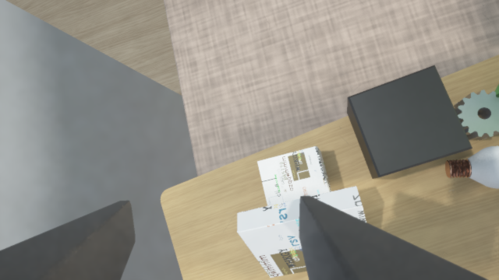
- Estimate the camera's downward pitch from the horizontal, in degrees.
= 73
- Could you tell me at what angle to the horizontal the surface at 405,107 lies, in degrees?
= 0
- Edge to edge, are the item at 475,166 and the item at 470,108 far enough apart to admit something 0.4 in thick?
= no
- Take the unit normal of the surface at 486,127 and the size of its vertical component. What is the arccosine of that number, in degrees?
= 0
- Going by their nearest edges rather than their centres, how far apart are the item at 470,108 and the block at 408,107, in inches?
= 0.5
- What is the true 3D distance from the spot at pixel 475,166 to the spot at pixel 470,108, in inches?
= 1.7
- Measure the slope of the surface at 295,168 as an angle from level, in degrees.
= 0
